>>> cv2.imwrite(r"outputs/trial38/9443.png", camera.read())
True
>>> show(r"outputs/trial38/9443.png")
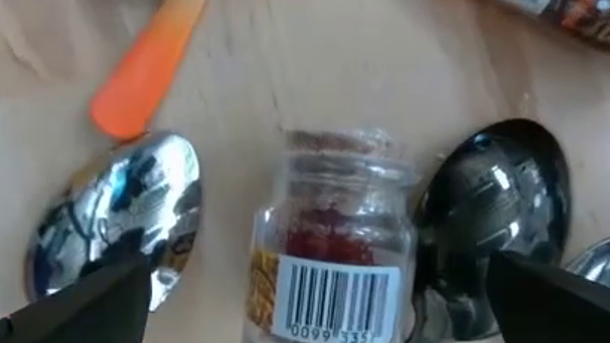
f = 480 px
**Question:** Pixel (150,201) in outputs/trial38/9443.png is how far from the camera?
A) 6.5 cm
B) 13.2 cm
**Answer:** B) 13.2 cm

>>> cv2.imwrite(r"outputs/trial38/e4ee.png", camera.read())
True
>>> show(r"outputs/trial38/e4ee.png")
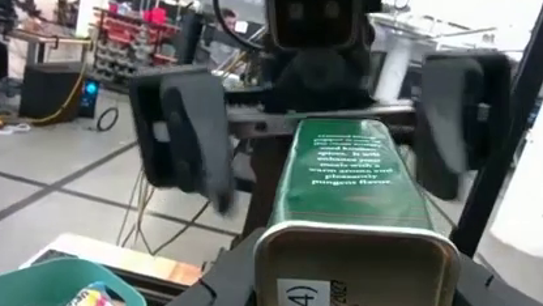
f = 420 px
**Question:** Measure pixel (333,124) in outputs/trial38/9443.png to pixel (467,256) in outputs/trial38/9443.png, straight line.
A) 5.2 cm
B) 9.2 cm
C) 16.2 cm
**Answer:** A) 5.2 cm

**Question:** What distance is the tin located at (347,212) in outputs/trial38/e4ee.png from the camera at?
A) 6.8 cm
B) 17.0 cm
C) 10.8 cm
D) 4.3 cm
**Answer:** A) 6.8 cm

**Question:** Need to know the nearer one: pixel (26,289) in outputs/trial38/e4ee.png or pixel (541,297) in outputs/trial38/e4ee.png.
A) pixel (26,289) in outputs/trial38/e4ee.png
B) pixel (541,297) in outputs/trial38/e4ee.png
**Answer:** A) pixel (26,289) in outputs/trial38/e4ee.png

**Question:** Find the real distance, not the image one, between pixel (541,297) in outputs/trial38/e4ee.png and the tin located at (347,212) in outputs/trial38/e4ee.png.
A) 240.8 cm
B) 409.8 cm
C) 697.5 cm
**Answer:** B) 409.8 cm

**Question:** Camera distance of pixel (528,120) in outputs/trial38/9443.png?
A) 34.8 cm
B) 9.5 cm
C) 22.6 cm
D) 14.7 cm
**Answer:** D) 14.7 cm

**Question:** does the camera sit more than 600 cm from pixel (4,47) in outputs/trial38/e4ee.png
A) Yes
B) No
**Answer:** B) No

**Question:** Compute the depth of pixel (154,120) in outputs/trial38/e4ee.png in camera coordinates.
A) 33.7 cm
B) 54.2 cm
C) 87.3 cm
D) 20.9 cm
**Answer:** D) 20.9 cm

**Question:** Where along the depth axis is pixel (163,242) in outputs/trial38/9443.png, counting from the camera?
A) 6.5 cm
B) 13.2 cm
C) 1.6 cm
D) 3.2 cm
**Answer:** B) 13.2 cm

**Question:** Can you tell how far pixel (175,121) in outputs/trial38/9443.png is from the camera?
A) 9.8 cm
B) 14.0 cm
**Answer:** B) 14.0 cm

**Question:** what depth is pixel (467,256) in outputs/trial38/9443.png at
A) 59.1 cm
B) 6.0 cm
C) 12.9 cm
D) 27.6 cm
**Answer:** C) 12.9 cm

